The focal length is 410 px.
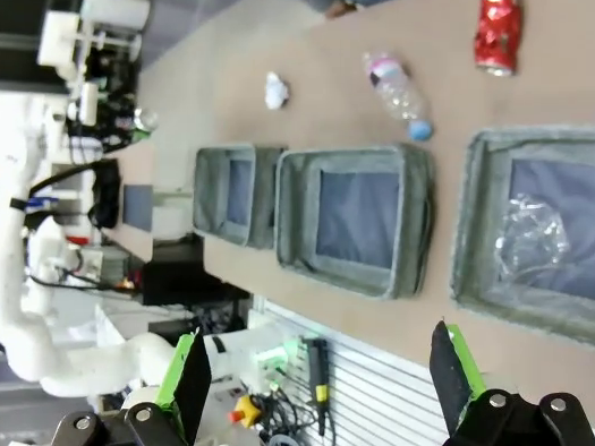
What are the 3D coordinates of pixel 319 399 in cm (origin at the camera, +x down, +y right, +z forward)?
(43.2, 5.5, 95.9)

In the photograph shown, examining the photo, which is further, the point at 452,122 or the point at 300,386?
the point at 300,386

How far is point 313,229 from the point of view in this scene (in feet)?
2.60

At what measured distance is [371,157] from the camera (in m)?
0.68

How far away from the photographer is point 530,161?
1.520 ft

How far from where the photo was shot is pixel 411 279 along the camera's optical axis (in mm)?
585

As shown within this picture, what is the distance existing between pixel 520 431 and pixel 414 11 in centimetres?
66.9

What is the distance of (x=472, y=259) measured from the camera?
50.8 cm

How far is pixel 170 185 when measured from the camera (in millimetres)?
3815

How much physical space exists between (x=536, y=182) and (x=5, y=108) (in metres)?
7.00

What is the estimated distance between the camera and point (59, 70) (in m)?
5.57

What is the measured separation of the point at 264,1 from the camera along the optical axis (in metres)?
2.62

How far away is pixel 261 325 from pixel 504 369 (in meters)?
0.78

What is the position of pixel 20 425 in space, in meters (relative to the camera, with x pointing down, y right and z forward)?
(2.192, -2.991, 3.414)

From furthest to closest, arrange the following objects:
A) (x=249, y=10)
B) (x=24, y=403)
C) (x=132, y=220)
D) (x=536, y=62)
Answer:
(x=24, y=403) → (x=249, y=10) → (x=132, y=220) → (x=536, y=62)

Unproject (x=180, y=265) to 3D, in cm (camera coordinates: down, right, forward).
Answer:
(22.6, -62.3, 215.8)

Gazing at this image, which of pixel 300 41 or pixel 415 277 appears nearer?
pixel 415 277

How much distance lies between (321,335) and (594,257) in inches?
28.07

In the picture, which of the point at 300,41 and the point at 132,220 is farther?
the point at 132,220

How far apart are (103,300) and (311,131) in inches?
98.97

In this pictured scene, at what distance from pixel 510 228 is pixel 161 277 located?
1.90 metres

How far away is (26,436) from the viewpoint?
10.701ft

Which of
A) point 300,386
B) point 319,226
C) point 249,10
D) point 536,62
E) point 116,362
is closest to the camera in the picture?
point 536,62
